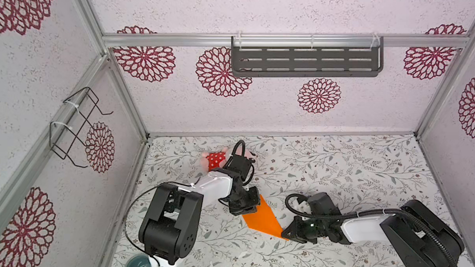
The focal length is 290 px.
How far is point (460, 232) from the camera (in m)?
1.006
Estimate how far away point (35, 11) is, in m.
0.695
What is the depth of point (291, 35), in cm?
94.3
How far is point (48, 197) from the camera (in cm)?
74.4
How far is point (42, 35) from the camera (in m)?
0.721
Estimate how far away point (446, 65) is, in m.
1.043
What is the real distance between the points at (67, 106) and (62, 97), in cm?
2.5
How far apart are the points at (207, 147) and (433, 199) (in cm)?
87.3
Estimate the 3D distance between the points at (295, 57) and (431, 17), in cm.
43.8
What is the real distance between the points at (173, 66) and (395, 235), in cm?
90.0
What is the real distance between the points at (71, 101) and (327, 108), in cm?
87.6
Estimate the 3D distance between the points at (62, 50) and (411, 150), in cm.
123.9
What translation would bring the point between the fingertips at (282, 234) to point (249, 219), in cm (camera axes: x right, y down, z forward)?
-11.2, -4.2, 3.6
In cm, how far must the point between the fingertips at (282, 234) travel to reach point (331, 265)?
17.6
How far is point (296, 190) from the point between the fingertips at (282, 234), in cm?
18.7
